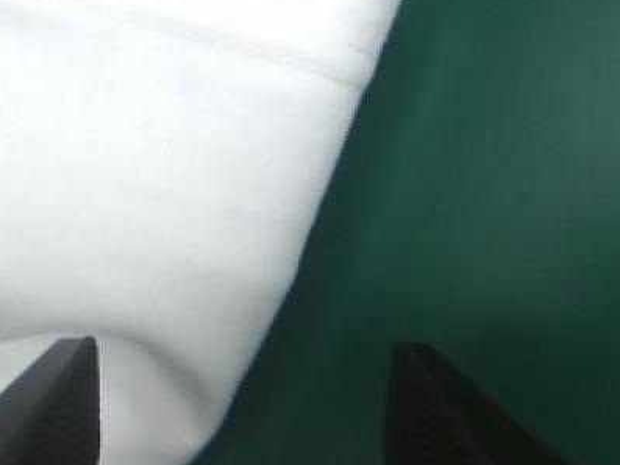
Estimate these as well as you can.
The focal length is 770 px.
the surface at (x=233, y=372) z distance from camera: 6 inches
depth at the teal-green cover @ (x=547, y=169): 6 inches
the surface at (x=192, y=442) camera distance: 6 inches
